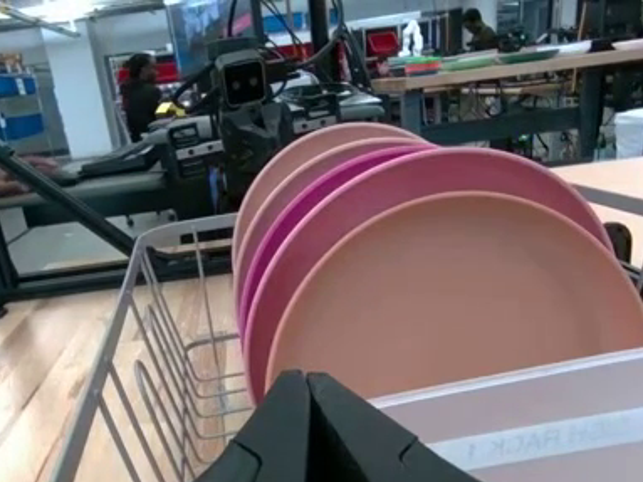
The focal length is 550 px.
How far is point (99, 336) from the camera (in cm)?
62.2
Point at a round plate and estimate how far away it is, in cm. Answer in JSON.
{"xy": [469, 288], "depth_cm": 26.1}
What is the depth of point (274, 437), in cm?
7.5
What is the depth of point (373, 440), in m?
0.075
